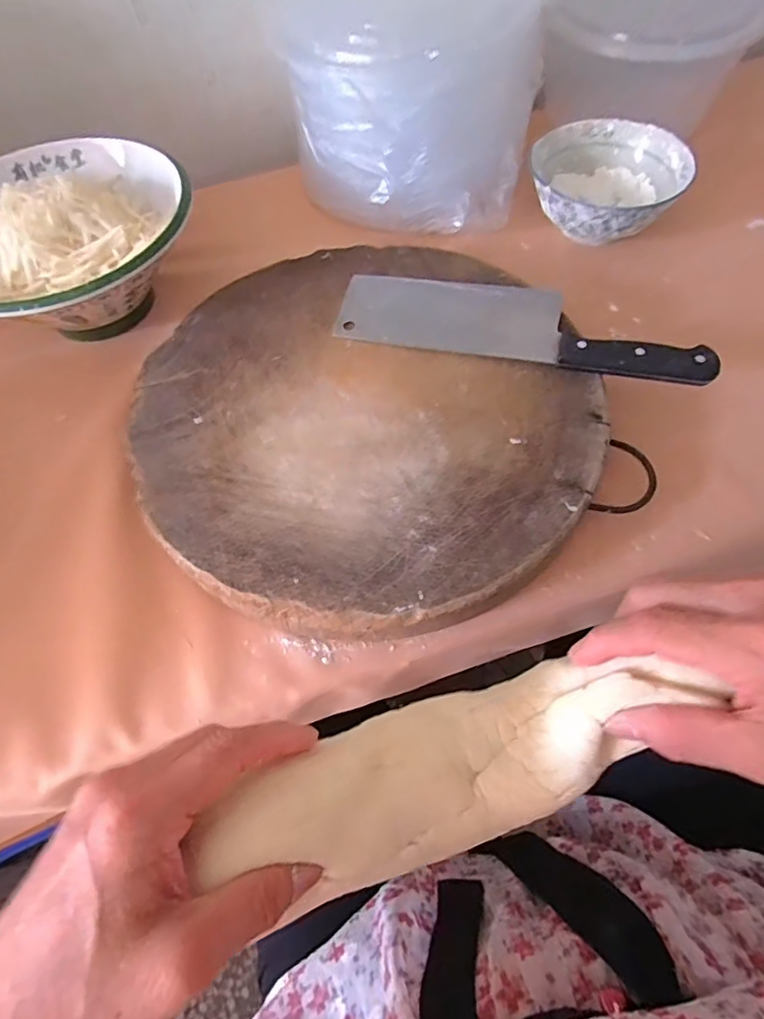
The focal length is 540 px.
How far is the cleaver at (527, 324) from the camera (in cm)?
43.5
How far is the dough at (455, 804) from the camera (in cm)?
22.7
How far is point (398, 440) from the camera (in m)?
0.405
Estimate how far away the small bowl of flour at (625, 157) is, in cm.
53.9
